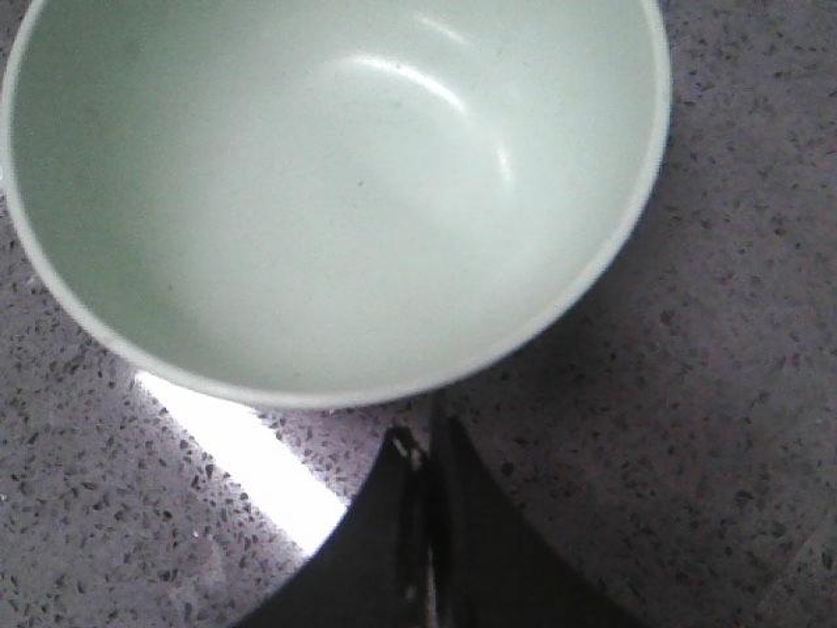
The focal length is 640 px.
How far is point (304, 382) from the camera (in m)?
0.134
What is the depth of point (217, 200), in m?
0.171
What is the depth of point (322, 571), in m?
0.072
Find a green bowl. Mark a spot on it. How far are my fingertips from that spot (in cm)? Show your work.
Where the fingertips would meet: at (426, 474), depth ≈ 11.7 cm
Green bowl: at (327, 183), depth ≈ 17.6 cm
Forward = object depth - fingertip depth = 17.6 - 11.7 = 5.9 cm
Right of the fingertips ≈ -2.7 cm
Down from the fingertips ≈ -6.4 cm
Total distance = √(forward² + right² + down²) = √(5.9² + (-2.7)² + (-6.4)²) = 9.1 cm
